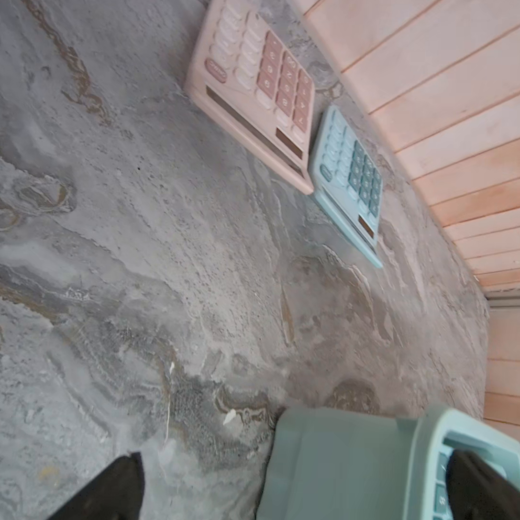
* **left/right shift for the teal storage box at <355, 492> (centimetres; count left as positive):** -3.7
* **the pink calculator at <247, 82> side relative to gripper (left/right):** left
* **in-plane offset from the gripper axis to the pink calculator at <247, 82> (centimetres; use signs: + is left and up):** (3.7, 10.5)
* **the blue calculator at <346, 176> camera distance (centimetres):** 33.9
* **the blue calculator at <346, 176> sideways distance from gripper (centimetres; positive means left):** -5.4
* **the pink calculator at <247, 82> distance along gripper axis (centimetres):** 23.0
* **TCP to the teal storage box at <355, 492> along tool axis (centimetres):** 5.9
